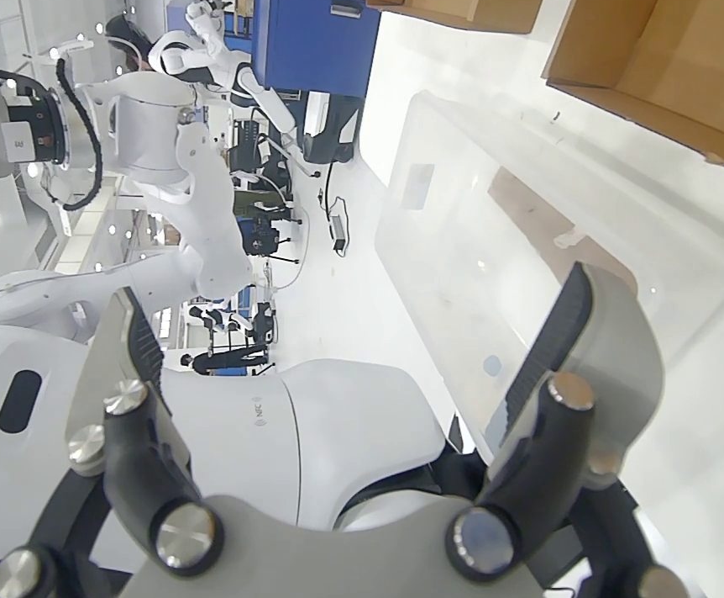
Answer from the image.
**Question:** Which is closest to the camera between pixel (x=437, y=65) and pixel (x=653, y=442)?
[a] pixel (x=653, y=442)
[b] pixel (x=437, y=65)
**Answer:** [a]

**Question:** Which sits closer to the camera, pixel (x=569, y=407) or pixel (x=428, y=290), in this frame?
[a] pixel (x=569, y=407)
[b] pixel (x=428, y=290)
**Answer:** [a]

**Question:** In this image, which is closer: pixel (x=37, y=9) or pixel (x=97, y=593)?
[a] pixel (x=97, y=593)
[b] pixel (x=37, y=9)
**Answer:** [a]

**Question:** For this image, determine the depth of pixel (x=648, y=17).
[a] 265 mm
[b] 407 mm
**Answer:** [a]

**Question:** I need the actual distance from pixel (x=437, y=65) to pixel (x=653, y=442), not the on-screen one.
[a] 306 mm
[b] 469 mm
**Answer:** [b]

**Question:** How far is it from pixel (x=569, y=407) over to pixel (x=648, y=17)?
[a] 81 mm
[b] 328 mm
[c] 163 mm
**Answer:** [b]

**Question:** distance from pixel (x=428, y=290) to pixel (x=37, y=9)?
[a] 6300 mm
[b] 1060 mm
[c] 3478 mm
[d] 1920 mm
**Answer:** [a]

